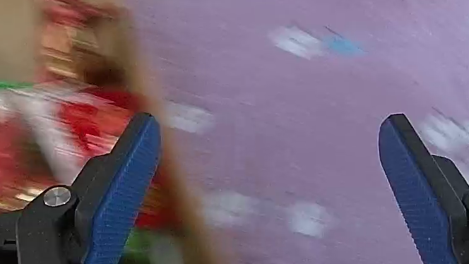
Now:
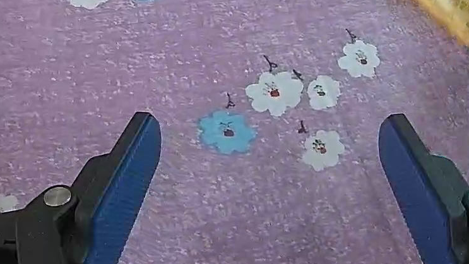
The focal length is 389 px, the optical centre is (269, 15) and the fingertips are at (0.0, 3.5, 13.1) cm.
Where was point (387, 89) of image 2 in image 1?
out of view
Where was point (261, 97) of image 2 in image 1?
[433, 136]
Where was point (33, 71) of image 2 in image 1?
[259, 99]
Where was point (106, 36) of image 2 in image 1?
[320, 80]
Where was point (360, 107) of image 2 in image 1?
out of view
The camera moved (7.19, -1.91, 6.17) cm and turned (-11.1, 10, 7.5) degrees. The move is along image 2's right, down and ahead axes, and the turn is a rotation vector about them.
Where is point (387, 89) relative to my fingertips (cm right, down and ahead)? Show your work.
Match in image 1: out of view, so can't triangulate
Depth ~ 19.0 cm
Right of the camera ~ 6.0 cm
Down from the camera ~ 3.8 cm
Offset = (right, down, depth) - fingertips = (6.0, 3.8, 19.0) - (0.0, 3.5, 13.1) = (6.0, 0.3, 5.9) cm
Would the fingertips close on that exact spot? no
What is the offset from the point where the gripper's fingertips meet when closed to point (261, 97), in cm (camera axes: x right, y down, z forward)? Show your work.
Match in image 1: (433, 136)
Lens distortion: too large to triangulate
Depth ~ 17.6 cm
Right of the camera = (x - centre x) * depth / focal length = (261 - 269) * 17.6 / 389 = -0.4 cm
Down from the camera = (y - centre y) * depth / focal length = (97 - 15) * 17.6 / 389 = 3.7 cm
Offset = (right, down, depth) - fingertips = (-0.4, 3.7, 17.6) - (0.0, 3.5, 13.1) = (-0.4, 0.2, 4.5) cm
Would the fingertips close on that exact spot? no
